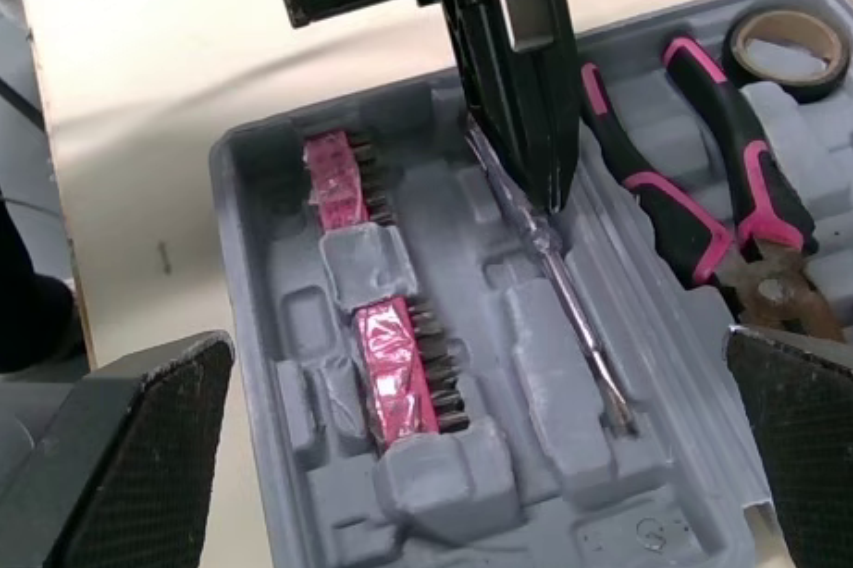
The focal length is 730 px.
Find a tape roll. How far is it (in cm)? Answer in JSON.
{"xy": [781, 26], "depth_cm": 27.8}
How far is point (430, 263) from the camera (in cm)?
24.4
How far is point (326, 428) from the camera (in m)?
0.224
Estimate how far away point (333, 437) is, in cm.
22.2
